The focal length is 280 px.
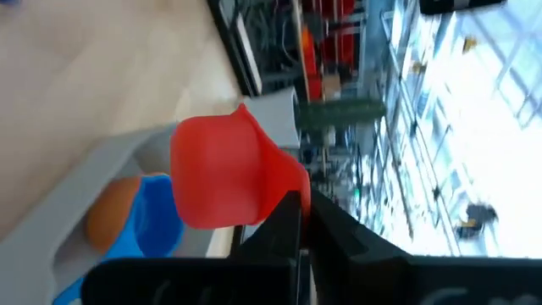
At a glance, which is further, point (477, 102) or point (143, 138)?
point (477, 102)

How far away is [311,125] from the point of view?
2.069ft

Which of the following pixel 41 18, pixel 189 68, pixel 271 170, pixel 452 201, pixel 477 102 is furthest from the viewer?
pixel 452 201

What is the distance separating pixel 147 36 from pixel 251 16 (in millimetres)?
3448

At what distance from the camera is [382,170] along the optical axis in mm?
4433

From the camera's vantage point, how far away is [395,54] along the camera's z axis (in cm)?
437.5

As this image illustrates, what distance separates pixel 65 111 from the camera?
230 millimetres

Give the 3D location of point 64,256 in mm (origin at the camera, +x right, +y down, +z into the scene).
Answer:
(-169, 83, 220)

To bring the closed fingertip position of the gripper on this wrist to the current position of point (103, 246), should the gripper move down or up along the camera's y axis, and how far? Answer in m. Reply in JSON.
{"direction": "down", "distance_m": 0.059}

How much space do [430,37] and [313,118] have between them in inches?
172.08

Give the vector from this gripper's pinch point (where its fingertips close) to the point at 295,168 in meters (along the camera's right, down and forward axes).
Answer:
(-0.002, -0.013, -0.003)

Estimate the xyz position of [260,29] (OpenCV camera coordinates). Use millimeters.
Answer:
(-156, -1606, 3515)

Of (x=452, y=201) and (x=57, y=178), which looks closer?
(x=57, y=178)

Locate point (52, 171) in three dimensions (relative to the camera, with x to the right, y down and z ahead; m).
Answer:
(-0.175, 0.014, 0.216)

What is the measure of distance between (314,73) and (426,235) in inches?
112.30

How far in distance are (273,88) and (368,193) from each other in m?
2.319

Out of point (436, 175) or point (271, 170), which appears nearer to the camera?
point (271, 170)

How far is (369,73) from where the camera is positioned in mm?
4569

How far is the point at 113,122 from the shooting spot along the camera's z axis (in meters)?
0.281

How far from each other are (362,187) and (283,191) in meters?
4.723

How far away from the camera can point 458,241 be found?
3.610m

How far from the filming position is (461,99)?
370.2 centimetres

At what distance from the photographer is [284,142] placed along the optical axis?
2.062ft

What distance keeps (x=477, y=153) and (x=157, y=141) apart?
13.794ft

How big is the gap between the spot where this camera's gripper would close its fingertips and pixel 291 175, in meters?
0.010

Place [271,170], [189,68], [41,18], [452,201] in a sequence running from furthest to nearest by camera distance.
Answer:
[452,201], [189,68], [41,18], [271,170]

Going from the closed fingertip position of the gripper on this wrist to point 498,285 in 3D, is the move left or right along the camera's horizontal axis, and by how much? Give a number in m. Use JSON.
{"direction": "right", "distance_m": 0.019}
